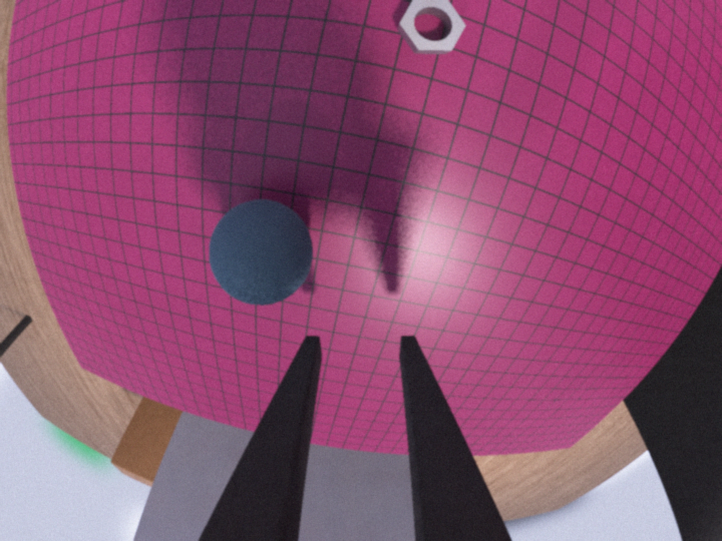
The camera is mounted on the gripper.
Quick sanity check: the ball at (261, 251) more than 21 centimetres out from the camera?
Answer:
no
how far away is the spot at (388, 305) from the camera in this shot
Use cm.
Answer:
14.8 centimetres
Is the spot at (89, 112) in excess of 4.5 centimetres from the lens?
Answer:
yes
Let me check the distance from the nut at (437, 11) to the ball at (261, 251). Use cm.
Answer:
10.1 centimetres
